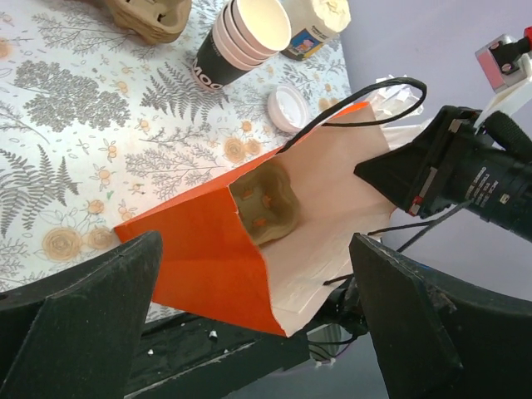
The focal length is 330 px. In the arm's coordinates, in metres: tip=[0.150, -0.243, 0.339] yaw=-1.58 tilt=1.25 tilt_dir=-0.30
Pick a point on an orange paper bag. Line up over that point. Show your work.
Orange paper bag: pixel (220, 257)
Spot straight below the gripper: (87, 271)
Error right in the picture ~ 0.045 m
Error up in the picture ~ 0.003 m
Picture right, in the arm's axes = (cos(yaw), sin(yaw)) = (cos(-1.58), sin(-1.58)) = (-0.009, -1.000)
Picture up, in the arm's axes = (-sin(yaw), cos(yaw)) = (1.000, -0.009)
Move = error right * picture right + error up * picture up = 0.045 * (-0.009, -1.000) + 0.003 * (1.000, -0.009) = (0.003, -0.045) m
New position = tip + move = (0.150, -0.243) + (0.003, -0.045) = (0.153, -0.288) m
Distance to move = sqrt(0.003**2 + (-0.045)**2) = 0.045 m
Lined up to begin with (within 0.02 m)? 0.045 >= 0.02, so no
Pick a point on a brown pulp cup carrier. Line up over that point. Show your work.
Brown pulp cup carrier: pixel (155, 31)
Spot straight below the gripper: (87, 271)
Error right in the picture ~ 0.026 m
Error up in the picture ~ 0.309 m
Picture right, in the arm's axes = (cos(yaw), sin(yaw)) = (cos(-1.58), sin(-1.58)) = (-0.009, -1.000)
Picture up, in the arm's axes = (-sin(yaw), cos(yaw)) = (1.000, -0.009)
Move = error right * picture right + error up * picture up = 0.026 * (-0.009, -1.000) + 0.309 * (1.000, -0.009) = (0.309, -0.029) m
New position = tip + move = (0.150, -0.243) + (0.309, -0.029) = (0.459, -0.272) m
Distance to move = sqrt(0.309**2 + (-0.029)**2) = 0.310 m
Lined up to begin with (within 0.02 m)? 0.310 >= 0.02, so no
